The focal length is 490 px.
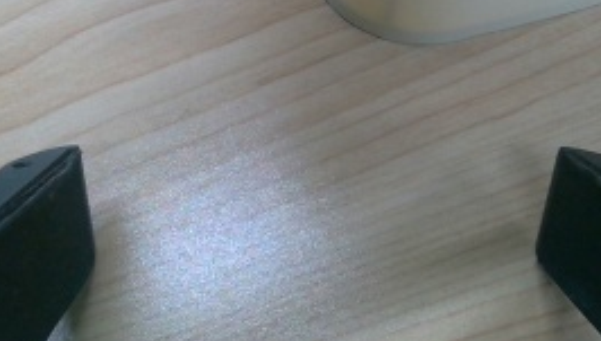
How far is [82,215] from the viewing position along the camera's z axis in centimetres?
8.9

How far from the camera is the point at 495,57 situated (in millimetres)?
135

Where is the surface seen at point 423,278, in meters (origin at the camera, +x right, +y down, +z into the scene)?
(0.028, 0.024, 0.111)

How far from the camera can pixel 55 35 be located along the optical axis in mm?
135

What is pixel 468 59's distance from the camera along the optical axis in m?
0.135

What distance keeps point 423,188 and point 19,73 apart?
0.110 m

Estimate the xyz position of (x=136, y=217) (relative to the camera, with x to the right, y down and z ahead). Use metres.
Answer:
(-0.039, 0.011, 0.114)

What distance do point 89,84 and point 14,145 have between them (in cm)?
2.4

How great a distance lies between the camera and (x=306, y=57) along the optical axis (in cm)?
13.4

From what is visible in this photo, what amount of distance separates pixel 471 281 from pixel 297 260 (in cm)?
3.9

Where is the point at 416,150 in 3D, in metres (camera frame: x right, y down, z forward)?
(0.029, -0.005, 0.124)

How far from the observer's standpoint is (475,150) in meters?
0.124

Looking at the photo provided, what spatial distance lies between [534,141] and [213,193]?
8.1cm

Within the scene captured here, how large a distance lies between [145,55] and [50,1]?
0.036m

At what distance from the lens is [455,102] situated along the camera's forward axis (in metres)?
0.130

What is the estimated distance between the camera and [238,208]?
11.6 cm

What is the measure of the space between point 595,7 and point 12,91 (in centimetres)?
16.4

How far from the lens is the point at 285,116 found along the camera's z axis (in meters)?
0.127
